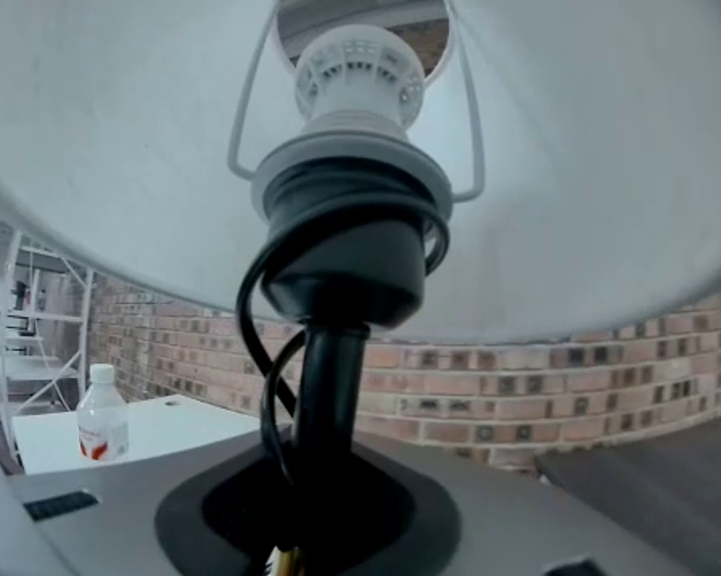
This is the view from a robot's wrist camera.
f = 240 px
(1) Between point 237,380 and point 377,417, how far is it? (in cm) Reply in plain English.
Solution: Going straight from point 377,417 to point 237,380 covers 46.8 cm.
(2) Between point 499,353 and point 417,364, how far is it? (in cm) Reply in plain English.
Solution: Going straight from point 417,364 to point 499,353 covers 20.2 cm.
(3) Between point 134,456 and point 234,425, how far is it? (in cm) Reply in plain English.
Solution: Going straight from point 234,425 to point 134,456 covers 29.7 cm.
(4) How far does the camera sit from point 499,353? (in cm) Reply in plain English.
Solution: From the viewpoint of this photo, point 499,353 is 55.4 cm away.
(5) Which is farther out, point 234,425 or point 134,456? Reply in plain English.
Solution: Looking at point 234,425 and point 134,456, the one further back is point 234,425.
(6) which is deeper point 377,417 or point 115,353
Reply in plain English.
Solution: Looking at point 377,417 and point 115,353, the one further back is point 115,353.
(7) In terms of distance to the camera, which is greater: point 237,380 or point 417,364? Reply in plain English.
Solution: As for point 237,380 and point 417,364, the farther away is point 237,380.
